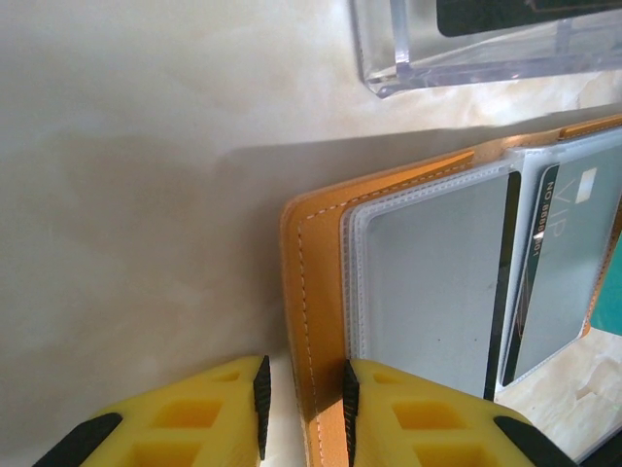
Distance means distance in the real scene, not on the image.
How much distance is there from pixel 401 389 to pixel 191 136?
62 millimetres

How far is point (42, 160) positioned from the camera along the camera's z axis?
6.1 centimetres

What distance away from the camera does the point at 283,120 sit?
7.9 centimetres

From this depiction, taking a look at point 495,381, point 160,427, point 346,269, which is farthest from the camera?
point 495,381

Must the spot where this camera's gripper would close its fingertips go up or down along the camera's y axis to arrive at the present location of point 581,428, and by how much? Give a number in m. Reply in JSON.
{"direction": "down", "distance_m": 0.090}

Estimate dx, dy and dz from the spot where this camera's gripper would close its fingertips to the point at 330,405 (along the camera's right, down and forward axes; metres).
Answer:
(0.006, 0.008, 0.001)

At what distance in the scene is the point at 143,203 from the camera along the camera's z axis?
71 millimetres

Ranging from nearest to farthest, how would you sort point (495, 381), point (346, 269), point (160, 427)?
point (160, 427) → point (346, 269) → point (495, 381)

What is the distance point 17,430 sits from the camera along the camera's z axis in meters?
0.073

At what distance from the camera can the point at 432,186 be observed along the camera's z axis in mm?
90

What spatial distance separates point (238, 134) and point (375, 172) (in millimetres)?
37

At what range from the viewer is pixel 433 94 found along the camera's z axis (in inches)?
3.78

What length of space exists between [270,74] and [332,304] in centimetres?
5.0

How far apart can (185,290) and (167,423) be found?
2.5 cm

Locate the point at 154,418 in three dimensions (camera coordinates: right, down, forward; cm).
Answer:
(-2.5, 3.1, 6.4)

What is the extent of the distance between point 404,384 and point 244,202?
49mm

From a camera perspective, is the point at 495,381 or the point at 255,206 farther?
the point at 495,381

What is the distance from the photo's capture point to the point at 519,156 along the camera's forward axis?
0.338 ft

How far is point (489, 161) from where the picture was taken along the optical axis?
4.04 inches

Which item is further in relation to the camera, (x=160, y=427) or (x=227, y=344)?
(x=227, y=344)

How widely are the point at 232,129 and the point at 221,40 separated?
1.6 centimetres

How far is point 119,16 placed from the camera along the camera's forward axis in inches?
2.36

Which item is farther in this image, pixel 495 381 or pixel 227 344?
pixel 495 381

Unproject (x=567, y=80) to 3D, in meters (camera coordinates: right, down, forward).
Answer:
(0.084, -0.050, 0.120)

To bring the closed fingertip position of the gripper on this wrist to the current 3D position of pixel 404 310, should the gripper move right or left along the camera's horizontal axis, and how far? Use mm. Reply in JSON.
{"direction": "right", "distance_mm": 24}

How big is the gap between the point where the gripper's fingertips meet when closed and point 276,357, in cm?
1.0

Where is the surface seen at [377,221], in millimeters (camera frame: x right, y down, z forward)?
(16, -3, 83)
